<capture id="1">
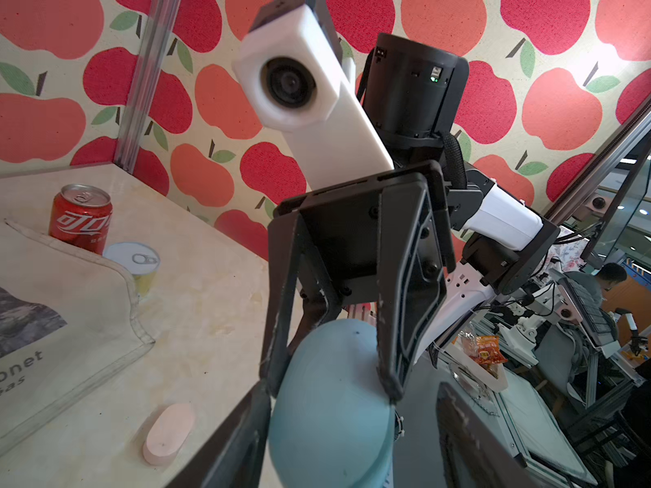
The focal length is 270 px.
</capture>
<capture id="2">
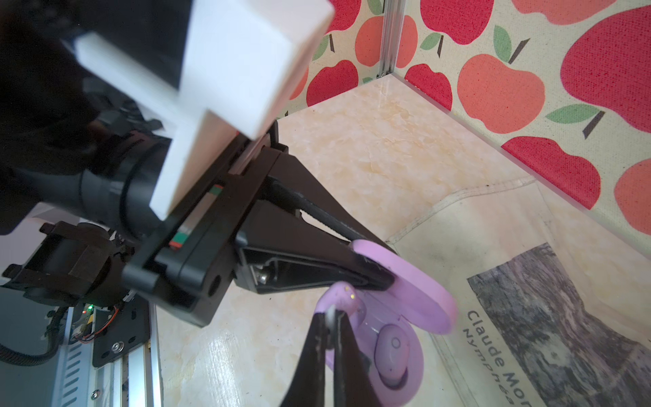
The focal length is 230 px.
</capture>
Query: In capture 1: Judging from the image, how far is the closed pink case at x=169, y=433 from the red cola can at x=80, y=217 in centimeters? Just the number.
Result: 31.2
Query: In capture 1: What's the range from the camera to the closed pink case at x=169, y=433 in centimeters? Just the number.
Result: 32.6
